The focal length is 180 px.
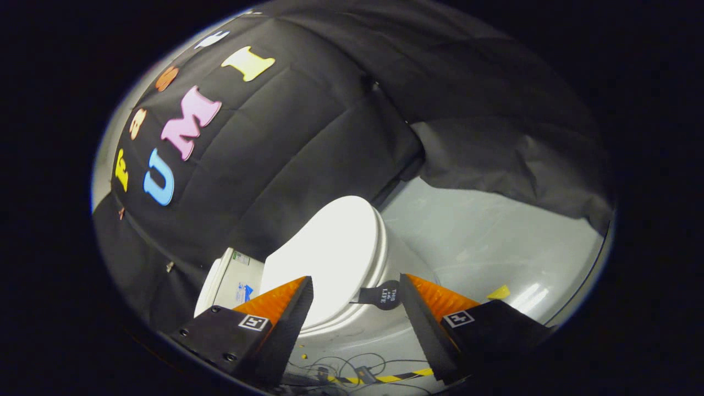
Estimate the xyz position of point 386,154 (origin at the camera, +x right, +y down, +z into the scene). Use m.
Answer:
(0.137, -0.273, 0.802)

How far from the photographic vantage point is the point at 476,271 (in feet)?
1.729

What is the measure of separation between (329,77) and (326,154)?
400mm

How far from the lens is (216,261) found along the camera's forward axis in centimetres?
48.4

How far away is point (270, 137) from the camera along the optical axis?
626 mm

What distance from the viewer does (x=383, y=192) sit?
0.984 metres

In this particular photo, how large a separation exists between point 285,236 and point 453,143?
951 millimetres

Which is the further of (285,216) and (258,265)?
(285,216)

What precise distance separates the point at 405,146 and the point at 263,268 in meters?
0.877

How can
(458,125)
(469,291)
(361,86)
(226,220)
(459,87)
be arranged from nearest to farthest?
(459,87) < (469,291) < (458,125) < (361,86) < (226,220)

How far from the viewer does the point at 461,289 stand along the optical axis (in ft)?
1.715

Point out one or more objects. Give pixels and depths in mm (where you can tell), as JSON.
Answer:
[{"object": "white toilet", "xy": [352, 324]}, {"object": "grey floor", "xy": [495, 242], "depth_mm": 542}]

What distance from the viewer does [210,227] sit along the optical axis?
71.9 centimetres

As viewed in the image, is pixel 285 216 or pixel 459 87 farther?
pixel 285 216

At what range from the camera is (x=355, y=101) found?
25.50 inches

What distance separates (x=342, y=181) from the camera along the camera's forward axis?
0.803 metres

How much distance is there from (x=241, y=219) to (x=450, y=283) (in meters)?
0.986

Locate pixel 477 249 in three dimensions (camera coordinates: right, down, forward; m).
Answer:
(0.479, 0.201, 0.584)
